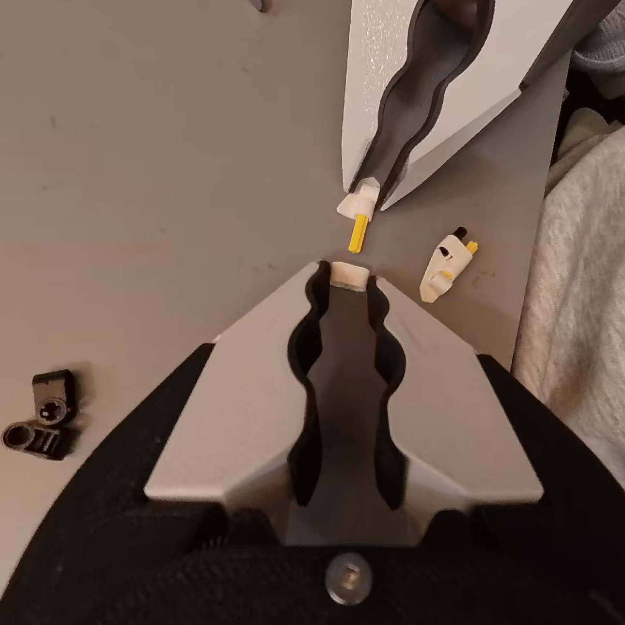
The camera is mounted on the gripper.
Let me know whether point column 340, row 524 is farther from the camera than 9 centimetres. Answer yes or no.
yes
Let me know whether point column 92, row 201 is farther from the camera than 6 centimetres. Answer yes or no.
yes
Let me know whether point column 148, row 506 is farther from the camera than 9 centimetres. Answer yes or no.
no
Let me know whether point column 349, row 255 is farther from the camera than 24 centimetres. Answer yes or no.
no
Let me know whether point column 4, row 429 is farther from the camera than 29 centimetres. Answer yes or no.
no
